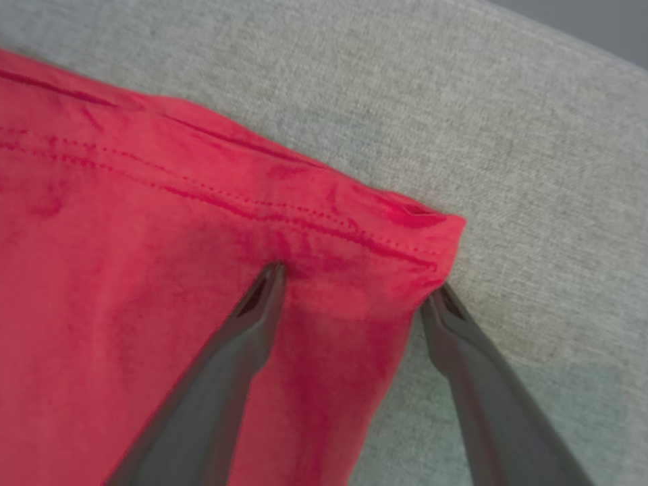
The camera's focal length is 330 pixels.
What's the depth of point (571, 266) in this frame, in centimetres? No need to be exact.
10 centimetres
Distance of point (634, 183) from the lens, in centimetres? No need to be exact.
10 centimetres
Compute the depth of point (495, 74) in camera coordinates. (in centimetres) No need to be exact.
10 centimetres
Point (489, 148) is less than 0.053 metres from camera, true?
no
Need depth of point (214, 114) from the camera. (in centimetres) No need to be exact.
11 centimetres
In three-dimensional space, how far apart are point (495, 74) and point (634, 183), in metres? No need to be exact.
0.06 metres
